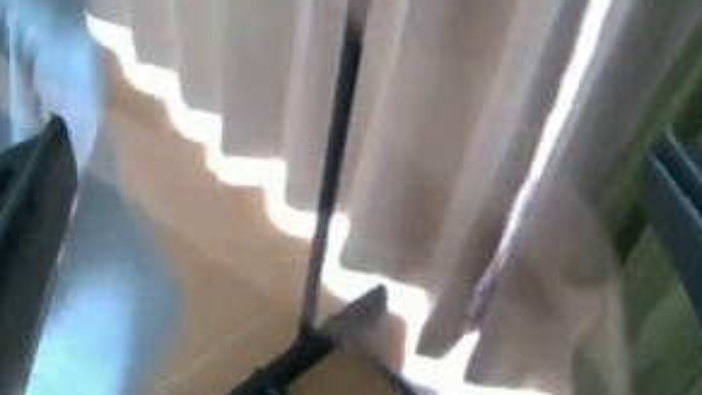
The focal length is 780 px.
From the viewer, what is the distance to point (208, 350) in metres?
1.258

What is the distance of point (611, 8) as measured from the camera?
76.5 centimetres

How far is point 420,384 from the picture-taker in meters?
1.251

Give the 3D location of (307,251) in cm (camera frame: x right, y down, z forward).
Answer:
(-7.8, 9.5, 138.8)

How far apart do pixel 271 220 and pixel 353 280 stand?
192mm

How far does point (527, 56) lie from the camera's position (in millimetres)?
858

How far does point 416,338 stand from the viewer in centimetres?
129.9

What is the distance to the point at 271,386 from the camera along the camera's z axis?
1.226m

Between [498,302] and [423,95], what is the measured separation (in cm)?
34.0

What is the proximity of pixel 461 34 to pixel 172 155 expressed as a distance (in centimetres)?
78.2

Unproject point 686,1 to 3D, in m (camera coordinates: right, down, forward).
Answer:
(0.299, -0.176, 0.720)

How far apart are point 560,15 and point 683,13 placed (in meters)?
0.119

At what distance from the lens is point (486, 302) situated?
3.863ft

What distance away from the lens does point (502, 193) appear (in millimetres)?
1010

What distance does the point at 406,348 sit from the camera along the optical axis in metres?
1.285

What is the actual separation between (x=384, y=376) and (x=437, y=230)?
0.892 feet

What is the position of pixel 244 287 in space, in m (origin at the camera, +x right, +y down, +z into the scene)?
(-0.181, 0.154, 1.337)
